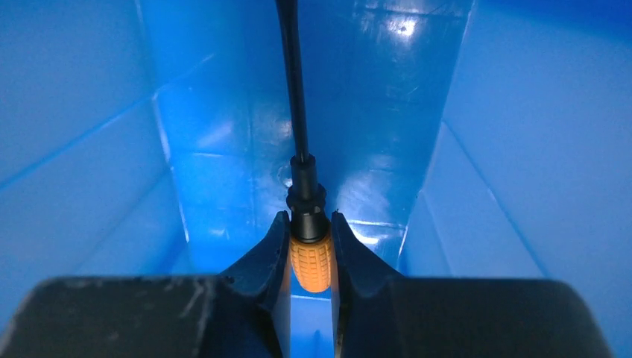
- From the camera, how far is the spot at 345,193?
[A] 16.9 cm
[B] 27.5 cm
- [A] 16.9 cm
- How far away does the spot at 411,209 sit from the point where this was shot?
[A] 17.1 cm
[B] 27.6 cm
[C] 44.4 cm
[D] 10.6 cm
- [A] 17.1 cm
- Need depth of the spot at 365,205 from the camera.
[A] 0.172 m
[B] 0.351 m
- [A] 0.172 m
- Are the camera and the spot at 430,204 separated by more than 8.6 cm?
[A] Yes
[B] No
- [A] Yes
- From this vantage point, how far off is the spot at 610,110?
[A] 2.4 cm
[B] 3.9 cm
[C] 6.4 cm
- [C] 6.4 cm
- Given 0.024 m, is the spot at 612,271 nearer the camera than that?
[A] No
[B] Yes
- [A] No
